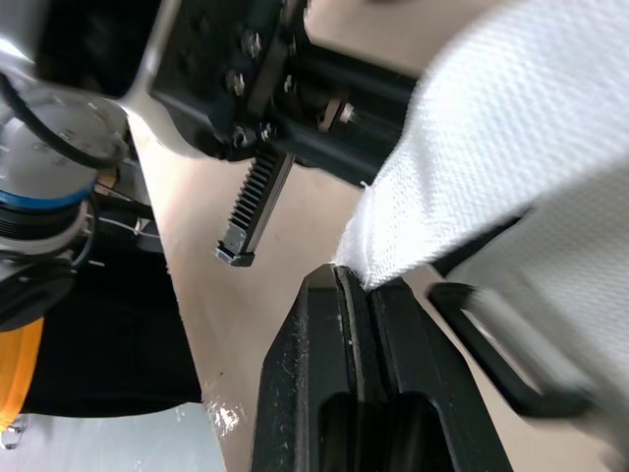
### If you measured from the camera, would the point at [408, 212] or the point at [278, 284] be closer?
the point at [408, 212]

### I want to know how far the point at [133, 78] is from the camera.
0.096 m

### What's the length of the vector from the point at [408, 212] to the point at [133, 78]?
0.077 m

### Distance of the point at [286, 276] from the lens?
0.195 m

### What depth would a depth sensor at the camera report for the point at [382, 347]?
0.063 m

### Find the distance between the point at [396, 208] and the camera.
0.076 m

